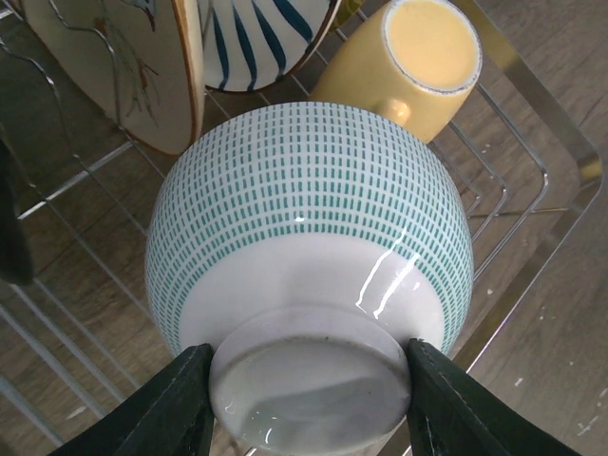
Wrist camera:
From the camera, how far is the surface at (297,98) in centimetres? Return JSON.
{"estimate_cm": 29.8}

How far is the surface at (297,98) from the surface at (444,42) in centimetres? Return JSON.
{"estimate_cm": 13.9}

Estimate, in the real 3D scene, the distance from the surface at (212,72) to the surface at (260,241). Report lengths in centimetres. Return JSON.
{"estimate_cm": 20.3}

Is it the surface at (260,241) or the surface at (212,72) that's farther from the camera? Return JSON.
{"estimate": "surface at (212,72)"}

Find the depth of the surface at (343,199). Report lengths in centimetres. Return JSON.
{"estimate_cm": 8.6}

